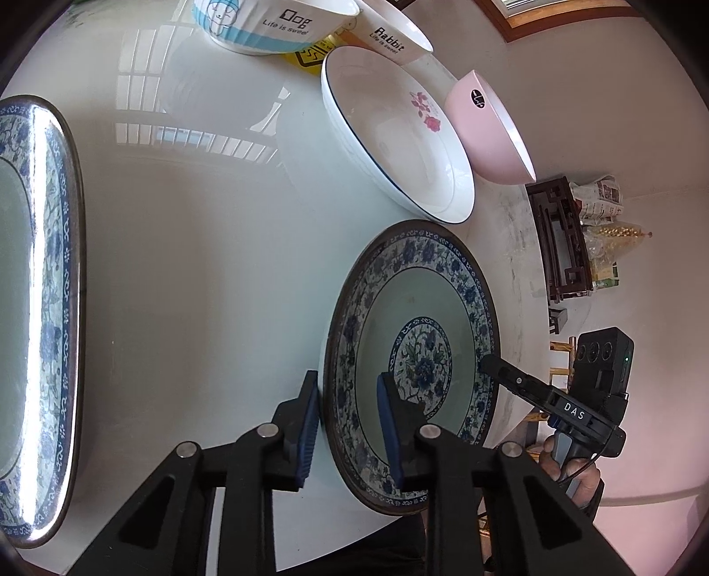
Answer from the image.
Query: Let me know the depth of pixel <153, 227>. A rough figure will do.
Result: Pixel <153, 227> sits about 9 centimetres away.
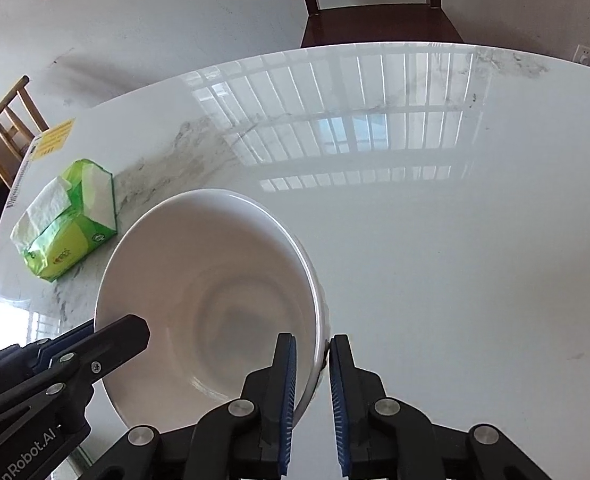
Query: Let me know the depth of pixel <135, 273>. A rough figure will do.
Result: Pixel <135, 273> sits about 15 centimetres away.
